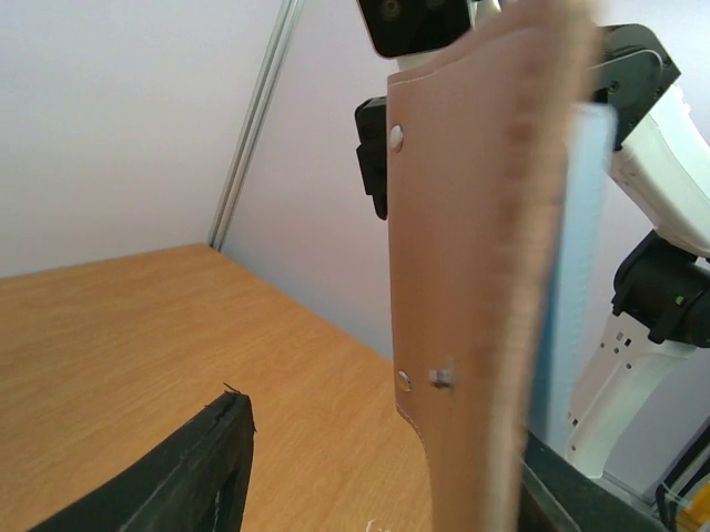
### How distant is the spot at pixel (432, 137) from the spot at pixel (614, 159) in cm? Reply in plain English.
Close to 27.8 cm.

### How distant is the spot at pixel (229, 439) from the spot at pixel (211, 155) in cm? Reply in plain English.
Close to 88.4 cm.

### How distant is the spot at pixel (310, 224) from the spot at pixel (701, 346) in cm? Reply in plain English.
Close to 69.2 cm.

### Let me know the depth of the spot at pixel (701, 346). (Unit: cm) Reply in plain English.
Somewhere near 38.5 cm.

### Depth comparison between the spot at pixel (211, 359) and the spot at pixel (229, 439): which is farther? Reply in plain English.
It would be the spot at pixel (211, 359).

